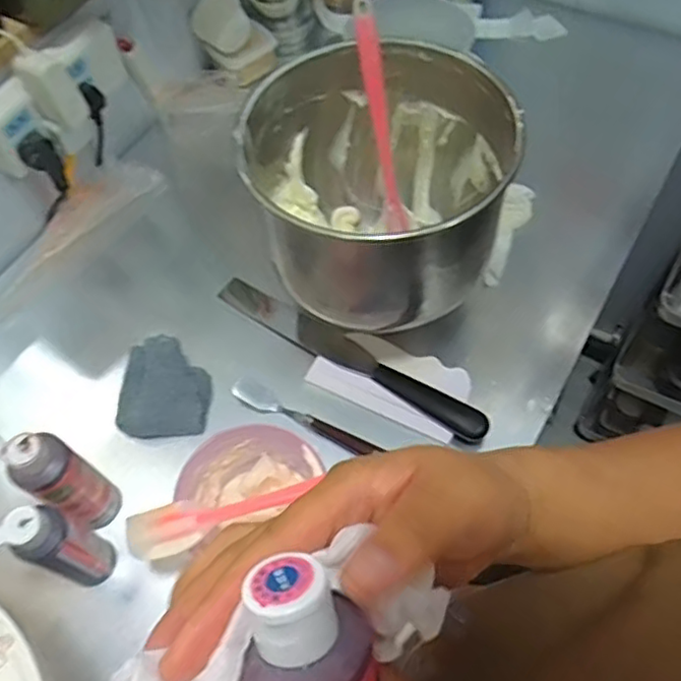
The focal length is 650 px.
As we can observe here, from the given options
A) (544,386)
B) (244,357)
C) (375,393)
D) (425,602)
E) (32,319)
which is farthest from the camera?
(544,386)

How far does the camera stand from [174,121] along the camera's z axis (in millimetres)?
862

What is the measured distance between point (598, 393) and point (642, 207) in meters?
0.397

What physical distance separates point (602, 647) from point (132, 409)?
1.600 feet

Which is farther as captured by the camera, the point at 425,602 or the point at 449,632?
the point at 449,632

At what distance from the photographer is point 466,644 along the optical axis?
300 mm

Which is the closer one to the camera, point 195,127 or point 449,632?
point 449,632

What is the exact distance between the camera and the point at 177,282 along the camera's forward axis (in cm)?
94.8

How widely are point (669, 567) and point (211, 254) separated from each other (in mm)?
854

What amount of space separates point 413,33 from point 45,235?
509 millimetres

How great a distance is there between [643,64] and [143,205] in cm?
74.0

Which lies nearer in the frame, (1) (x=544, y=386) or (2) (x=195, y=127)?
(2) (x=195, y=127)

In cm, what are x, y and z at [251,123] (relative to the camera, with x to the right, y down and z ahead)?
(-7.7, -18.8, 56.2)

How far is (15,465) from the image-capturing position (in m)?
0.471

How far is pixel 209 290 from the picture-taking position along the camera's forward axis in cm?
100.7

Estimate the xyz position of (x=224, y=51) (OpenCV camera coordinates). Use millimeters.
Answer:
(-157, -390, 874)

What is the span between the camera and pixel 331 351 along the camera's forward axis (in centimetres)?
73.4

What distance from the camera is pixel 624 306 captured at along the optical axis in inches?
54.08

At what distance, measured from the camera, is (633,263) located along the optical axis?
1.284 meters

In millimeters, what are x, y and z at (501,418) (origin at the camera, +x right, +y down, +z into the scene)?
(417, 201, 1676)

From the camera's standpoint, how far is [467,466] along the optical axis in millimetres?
247

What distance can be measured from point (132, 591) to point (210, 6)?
719 mm

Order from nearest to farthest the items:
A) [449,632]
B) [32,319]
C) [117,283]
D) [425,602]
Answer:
1. [425,602]
2. [449,632]
3. [32,319]
4. [117,283]
